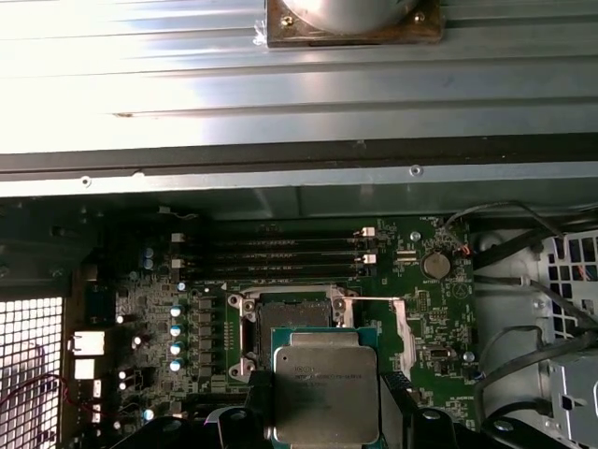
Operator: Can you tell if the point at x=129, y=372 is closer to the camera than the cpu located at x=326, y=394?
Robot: nope
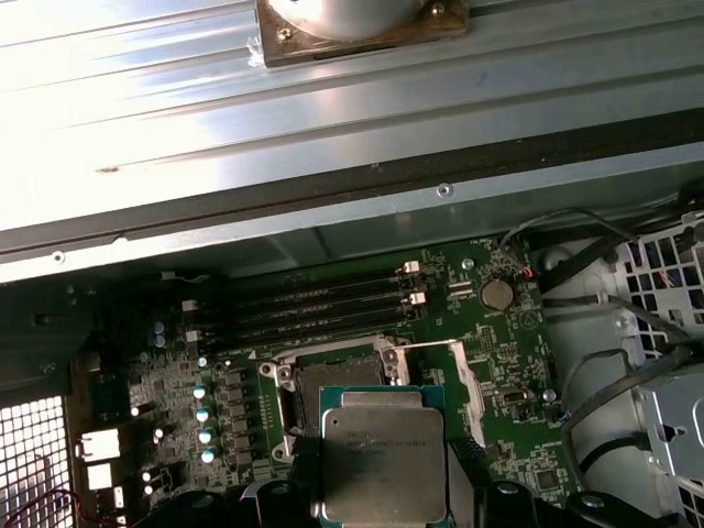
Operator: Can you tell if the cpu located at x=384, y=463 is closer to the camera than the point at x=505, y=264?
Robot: yep
